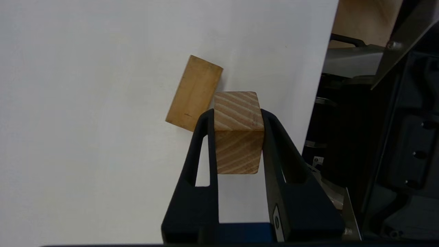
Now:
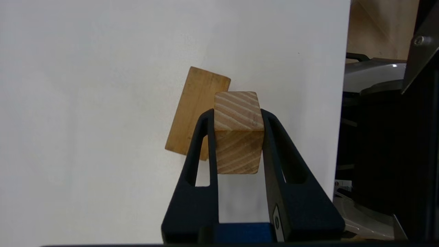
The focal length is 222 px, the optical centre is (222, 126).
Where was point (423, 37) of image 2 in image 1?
[395, 42]
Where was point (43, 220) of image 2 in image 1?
[63, 169]
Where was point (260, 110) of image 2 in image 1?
on the gripper
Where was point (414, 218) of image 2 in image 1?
[359, 191]
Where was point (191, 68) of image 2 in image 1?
[191, 56]
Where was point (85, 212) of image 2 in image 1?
[97, 166]
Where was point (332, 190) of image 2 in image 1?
hidden
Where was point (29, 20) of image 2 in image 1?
out of view
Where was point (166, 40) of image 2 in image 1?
[171, 24]
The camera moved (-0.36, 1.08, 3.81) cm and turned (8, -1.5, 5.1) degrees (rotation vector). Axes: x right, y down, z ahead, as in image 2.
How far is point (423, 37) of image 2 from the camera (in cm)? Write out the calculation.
In image 1: (395, 42)
Lens distortion: small
With the camera's turn undone = (395, 42) rotated by (-8, 1.5, -5.1) degrees = (390, 60)
Shift in x = 390 - 423 = -33 px
Pixels from centre = 390 - 222 = 168 px
Depth = (focal length * move right - pixels from centre * move ahead) / shift = (222 * (-0.36) - 168 * 3.81) / (-33) = (-79.92 - 640.08) / (-33) = -720 / (-33) = 21.8 cm
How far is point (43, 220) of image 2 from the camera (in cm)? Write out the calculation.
In image 1: (63, 169)
Lens distortion: small
With the camera's turn undone = (63, 169) rotated by (-8, 1.5, -5.1) degrees = (71, 215)
Shift in x = 71 - 43 = 28 px
Pixels from centre = 71 - 222 = -151 px
Depth = (focal length * move right - pixels from centre * move ahead) / shift = (222 * (-0.36) - (-151) * 3.81) / 28 = (-79.92 - (-575.31)) / 28 = 495.39 / 28 = 17.7 cm
